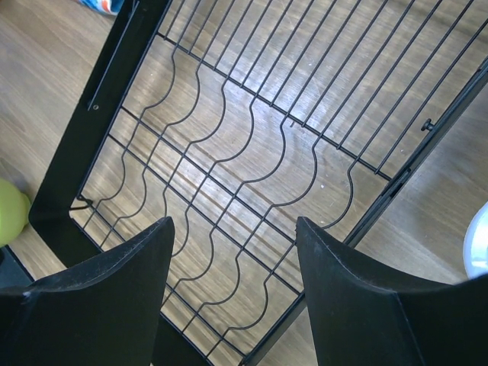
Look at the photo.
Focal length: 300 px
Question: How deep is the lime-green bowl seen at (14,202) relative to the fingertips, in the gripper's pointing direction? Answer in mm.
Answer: 168 millimeters.

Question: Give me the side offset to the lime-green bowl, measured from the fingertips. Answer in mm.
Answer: Left: 316 millimeters.

